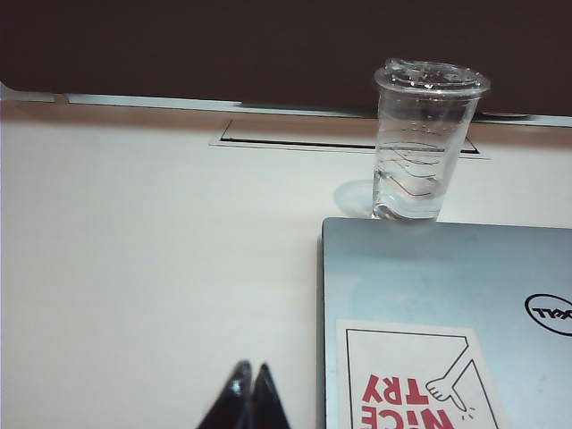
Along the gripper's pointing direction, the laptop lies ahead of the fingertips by 186 mm.
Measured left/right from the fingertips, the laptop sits 161 mm to the right.
